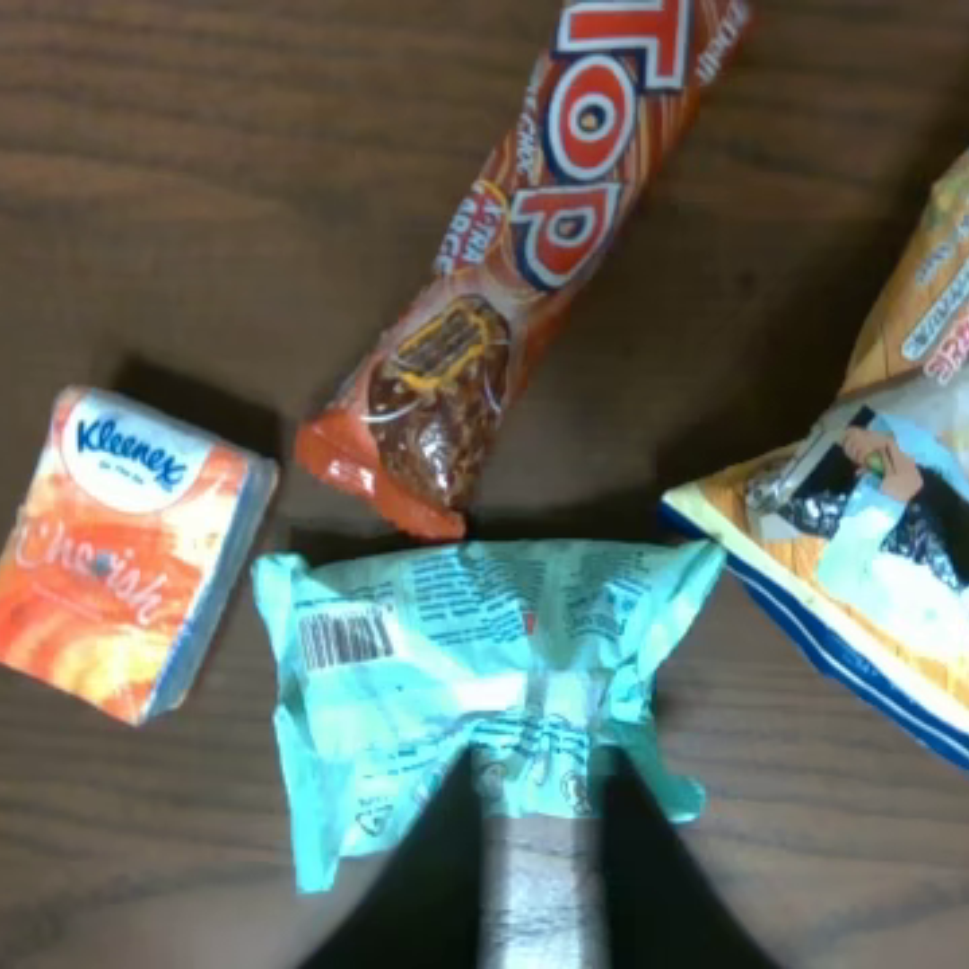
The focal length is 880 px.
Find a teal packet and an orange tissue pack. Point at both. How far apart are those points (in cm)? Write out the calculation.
Teal packet: at (448, 671), depth ~ 20.9 cm
Orange tissue pack: at (117, 550), depth ~ 21.3 cm
Gap in the image plane ~ 8.6 cm
Depth gap = 21.3 - 20.9 = 0.4 cm
Distance = sqrt(gap in the image plane**2 + depth gap**2) = sqrt(8.6**2 + 0.4**2) = 8.6 cm
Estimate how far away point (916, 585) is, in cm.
19.4
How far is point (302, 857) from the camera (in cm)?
21.5
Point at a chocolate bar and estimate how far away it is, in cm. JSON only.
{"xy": [504, 297], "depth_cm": 21.9}
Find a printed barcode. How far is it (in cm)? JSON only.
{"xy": [348, 639], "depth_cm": 21.4}
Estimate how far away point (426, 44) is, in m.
0.24
